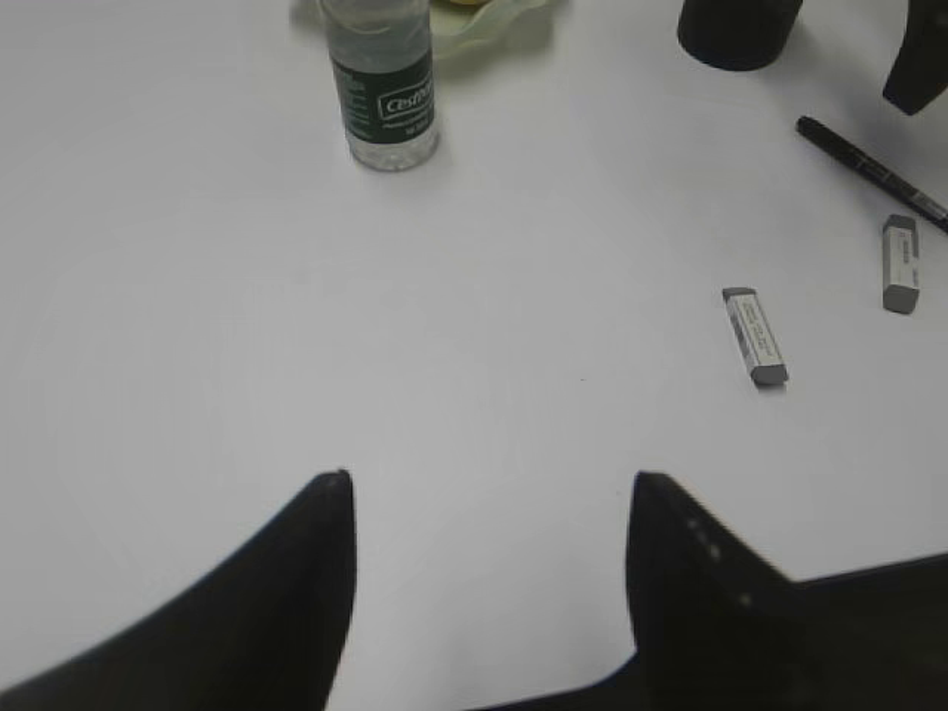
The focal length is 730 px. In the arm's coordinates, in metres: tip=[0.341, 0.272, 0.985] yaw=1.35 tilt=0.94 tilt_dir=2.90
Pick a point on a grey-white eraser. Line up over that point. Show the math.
Grey-white eraser: at (899, 233)
Going straight down, the gripper lands at: (467, 702)
Gap right in the image ~ 0.249 m
Gap up in the image ~ 0.248 m
Image right, in the arm's axes = (cos(yaw), sin(yaw)) = (cos(1.35), sin(1.35)) = (0.219, 0.976)
Image up, in the arm's axes = (-sin(yaw), cos(yaw)) = (-0.976, 0.219)
Move = gap right * image right + gap up * image up = 0.249 * (0.219, 0.976) + 0.248 * (-0.976, 0.219) = (-0.188, 0.297) m
New position = tip + move = (0.341, 0.272) + (-0.188, 0.297) = (0.153, 0.569) m
Length of the move = sqrt((-0.188)**2 + 0.297**2) = 0.352 m
Already lined up (within 0.02 m)? 0.352 >= 0.02, so no
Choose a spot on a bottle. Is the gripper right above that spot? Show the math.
Bottle: at (379, 37)
Going straight down, the gripper lands at: (467, 702)
Gap right in the image ~ -0.052 m
Gap up in the image ~ 0.304 m
Image right, in the arm's axes = (cos(yaw), sin(yaw)) = (cos(1.35), sin(1.35)) = (0.219, 0.976)
Image up, in the arm's axes = (-sin(yaw), cos(yaw)) = (-0.976, 0.219)
Move = gap right * image right + gap up * image up = -0.052 * (0.219, 0.976) + 0.304 * (-0.976, 0.219) = (-0.308, 0.016) m
New position = tip + move = (0.341, 0.272) + (-0.308, 0.016) = (0.033, 0.288) m
Length of the move = sqrt((-0.308)**2 + 0.016**2) = 0.308 m
Lined up (within 0.02 m)? 0.308 >= 0.02, so no
